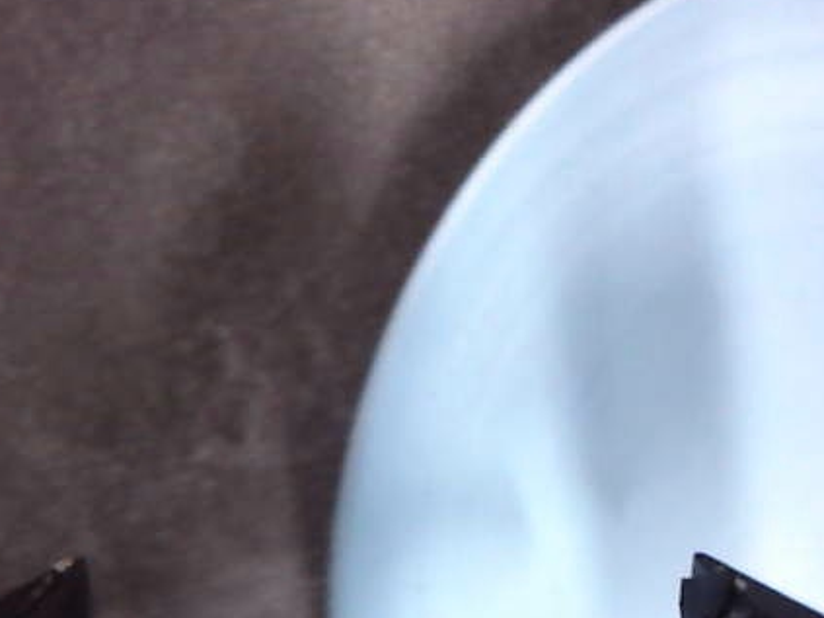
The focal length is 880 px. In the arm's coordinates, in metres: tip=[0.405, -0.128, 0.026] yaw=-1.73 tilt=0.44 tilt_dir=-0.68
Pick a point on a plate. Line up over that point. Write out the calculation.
Plate: at (696, 318)
Where the gripper would land: (378, 579)
Error right in the image ≈ 0.061 m
Error up in the image ≈ 0.043 m
Image right, in the arm's axes = (cos(yaw), sin(yaw)) = (cos(-1.73), sin(-1.73)) = (-0.159, -0.987)
Image up, in the arm's axes = (-sin(yaw), cos(yaw)) = (0.987, -0.159)
Move = error right × image right + error up × image up = 0.061 × (-0.159, -0.987) + 0.043 × (0.987, -0.159) = (0.033, -0.067) m
New position = tip + move = (0.405, -0.128) + (0.033, -0.067) = (0.438, -0.195) m
Distance to move = √(0.033² + (-0.067)²) = 0.075 m
Lined up before the move (within 0.02 m)? 0.075 ≥ 0.02, so no
